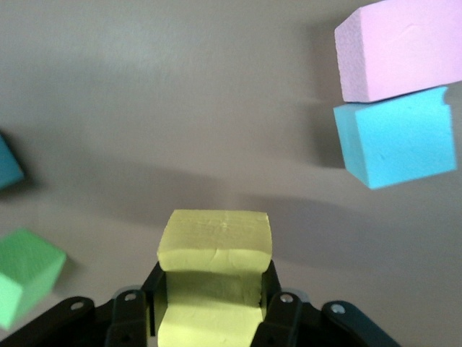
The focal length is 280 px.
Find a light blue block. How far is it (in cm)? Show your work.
Pixel: (397, 140)
Endpoints: (390, 99), (405, 180)
Apparent span = sqrt((405 - 390)^2 + (180 - 99)^2) = 82 px
Real span ≈ 5.9 cm
Distance from the camera = focal length * real span / apparent span = 280 * 5.9 / 82 = 20.1 cm
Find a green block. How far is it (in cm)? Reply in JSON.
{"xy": [31, 262], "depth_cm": 28.9}
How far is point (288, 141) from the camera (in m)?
0.261
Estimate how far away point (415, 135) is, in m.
0.190
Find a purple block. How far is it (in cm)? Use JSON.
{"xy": [400, 46], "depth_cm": 17.7}
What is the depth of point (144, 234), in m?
0.303
